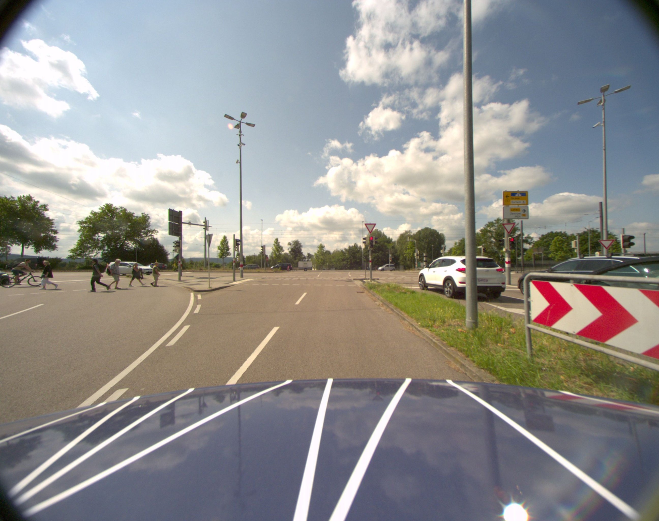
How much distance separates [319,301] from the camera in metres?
9.67

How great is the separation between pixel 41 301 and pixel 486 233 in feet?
319

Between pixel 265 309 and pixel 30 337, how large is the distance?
543cm

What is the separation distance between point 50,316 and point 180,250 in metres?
11.9

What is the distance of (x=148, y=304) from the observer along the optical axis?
9214 mm

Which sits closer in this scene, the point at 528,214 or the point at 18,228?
the point at 528,214

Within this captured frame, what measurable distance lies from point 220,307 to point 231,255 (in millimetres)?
51523

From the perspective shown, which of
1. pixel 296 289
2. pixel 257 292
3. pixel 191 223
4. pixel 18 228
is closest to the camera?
pixel 257 292

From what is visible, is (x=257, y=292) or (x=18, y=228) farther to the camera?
(x=18, y=228)

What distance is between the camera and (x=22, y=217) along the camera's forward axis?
50.4 m

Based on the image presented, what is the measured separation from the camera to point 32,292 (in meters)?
12.8

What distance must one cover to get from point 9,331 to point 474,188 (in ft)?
37.1

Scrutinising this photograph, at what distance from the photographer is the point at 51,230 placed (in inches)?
2106

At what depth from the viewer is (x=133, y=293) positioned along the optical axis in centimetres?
1236

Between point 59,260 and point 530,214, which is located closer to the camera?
point 530,214

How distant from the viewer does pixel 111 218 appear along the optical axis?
52323 millimetres

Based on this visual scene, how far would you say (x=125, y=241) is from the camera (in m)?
53.4

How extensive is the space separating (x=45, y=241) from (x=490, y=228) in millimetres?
115786

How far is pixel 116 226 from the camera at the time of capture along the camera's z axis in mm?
49763

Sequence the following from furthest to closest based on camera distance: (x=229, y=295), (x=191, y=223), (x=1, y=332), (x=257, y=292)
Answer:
(x=191, y=223), (x=257, y=292), (x=229, y=295), (x=1, y=332)

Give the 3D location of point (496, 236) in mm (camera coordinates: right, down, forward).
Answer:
(51830, -8258, 72244)

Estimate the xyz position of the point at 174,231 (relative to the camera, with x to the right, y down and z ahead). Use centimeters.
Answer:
(-1441, -287, 2138)

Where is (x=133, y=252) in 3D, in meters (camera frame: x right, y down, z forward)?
(-45.38, -2.52, 53.11)
